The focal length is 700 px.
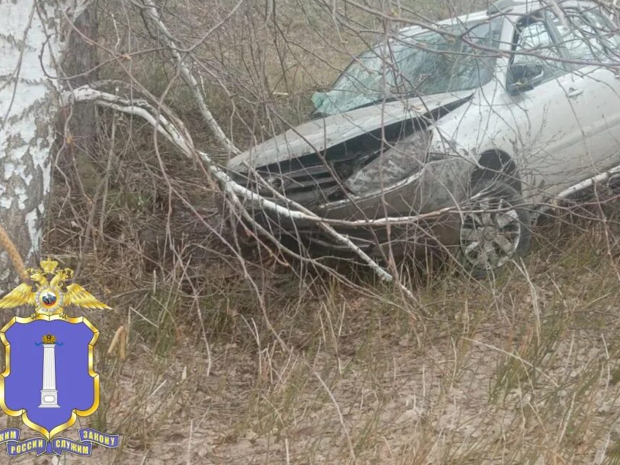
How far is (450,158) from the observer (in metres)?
4.21

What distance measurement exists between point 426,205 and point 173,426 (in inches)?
75.0

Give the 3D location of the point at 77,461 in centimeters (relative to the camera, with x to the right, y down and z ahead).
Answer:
(-98, 97, 299)

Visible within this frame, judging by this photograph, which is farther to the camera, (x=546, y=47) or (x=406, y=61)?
(x=406, y=61)

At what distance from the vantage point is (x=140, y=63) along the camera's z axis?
6.27 meters

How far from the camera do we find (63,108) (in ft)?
11.1

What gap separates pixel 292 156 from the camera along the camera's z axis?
13.4 ft

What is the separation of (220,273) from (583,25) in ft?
10.5

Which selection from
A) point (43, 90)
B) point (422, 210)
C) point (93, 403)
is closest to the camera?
point (93, 403)

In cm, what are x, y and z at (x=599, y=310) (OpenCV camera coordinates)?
(170, 46, 408)

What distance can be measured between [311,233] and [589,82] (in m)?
2.81

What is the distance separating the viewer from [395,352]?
3977mm

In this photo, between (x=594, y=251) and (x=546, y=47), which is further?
(x=594, y=251)

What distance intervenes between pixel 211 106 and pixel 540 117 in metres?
2.90

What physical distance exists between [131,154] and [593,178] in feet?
11.0

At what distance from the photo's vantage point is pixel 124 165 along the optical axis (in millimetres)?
4896

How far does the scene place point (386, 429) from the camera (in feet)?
10.1

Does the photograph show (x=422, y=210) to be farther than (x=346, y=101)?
No

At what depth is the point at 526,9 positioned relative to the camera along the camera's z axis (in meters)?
3.59

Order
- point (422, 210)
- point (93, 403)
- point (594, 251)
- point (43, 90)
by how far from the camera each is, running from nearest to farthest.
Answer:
1. point (93, 403)
2. point (43, 90)
3. point (422, 210)
4. point (594, 251)

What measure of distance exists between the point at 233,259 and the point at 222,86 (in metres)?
1.73

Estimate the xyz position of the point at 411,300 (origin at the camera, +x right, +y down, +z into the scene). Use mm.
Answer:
(605, 405, 4162)

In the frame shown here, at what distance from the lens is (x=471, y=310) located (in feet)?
13.9
